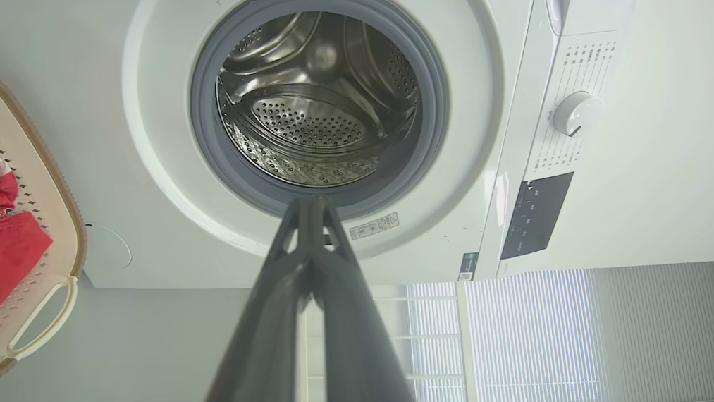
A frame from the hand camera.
How far into the scene is pixel <528, 37>, counting from the camera? 39.5cm
What depth would a depth sensor at the camera report for the washing machine near <158, 221>? 52.8cm
Hey, which is nearer the camera, pixel <115, 343> or pixel <667, 72>? pixel <667, 72>
Which is nearer to us in this shot, pixel <422, 125> or pixel <100, 278>? pixel <422, 125>
From pixel <115, 343>, how far is pixel <422, 125>? 77.6cm
Distance from camera: which is greater, pixel <161, 345> or pixel <585, 185>? pixel <161, 345>
how far apart pixel <100, 278> and pixel <161, 345> 36.6cm
